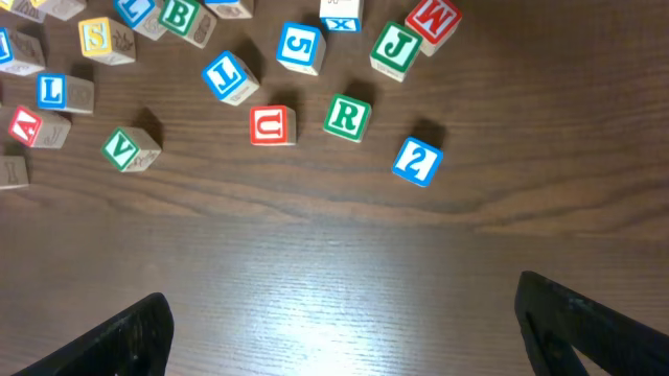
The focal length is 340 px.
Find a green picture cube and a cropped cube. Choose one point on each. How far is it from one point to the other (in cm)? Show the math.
Green picture cube: pixel (349, 114), depth ≈ 26.0 cm
Cropped cube: pixel (228, 77), depth ≈ 27.4 cm
Offset across the image ≈ 10.3 cm
Depth offset = 27.4 - 26.0 = 1.4 cm
Straight-line distance = sqrt(offset across the image^2 + depth offset^2) = sqrt(10.3^2 + 1.4^2) = 10.4 cm
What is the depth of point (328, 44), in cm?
28.9
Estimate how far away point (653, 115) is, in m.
0.25
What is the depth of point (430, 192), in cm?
28.5
